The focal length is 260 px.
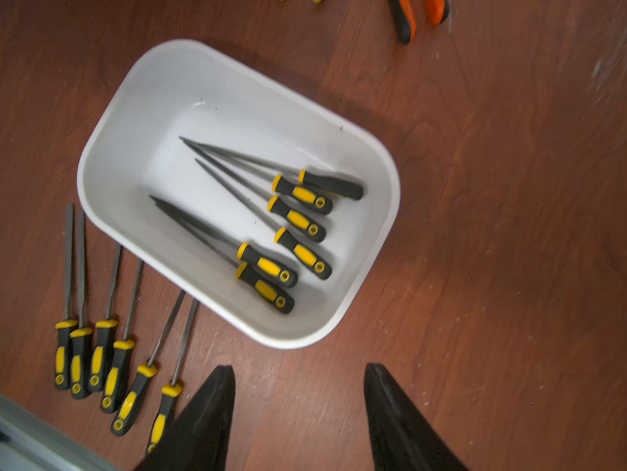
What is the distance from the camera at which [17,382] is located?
0.259 metres

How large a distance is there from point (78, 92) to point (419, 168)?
1.238 feet

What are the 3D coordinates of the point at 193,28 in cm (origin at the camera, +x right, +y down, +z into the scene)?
(-13.3, -21.2, 28.3)

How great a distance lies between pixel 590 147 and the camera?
0.842 feet

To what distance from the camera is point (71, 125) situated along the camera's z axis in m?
0.280

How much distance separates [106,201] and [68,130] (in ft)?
0.429

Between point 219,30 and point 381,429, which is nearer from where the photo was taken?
point 381,429

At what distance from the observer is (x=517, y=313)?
0.247m

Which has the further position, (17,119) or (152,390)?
(17,119)

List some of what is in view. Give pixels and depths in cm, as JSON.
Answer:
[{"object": "table", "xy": [528, 244], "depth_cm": 25.1}, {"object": "black-sided file", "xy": [330, 185], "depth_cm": 24.1}]

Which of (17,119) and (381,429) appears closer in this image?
(381,429)

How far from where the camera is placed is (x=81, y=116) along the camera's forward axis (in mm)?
281

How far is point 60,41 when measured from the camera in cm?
28.9

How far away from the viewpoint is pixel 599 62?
10.36 inches

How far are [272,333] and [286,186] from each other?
0.123 m

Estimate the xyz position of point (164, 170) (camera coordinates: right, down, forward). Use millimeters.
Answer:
(-156, -64, 269)

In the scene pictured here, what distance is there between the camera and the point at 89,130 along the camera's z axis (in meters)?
0.279

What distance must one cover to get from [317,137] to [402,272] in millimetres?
140
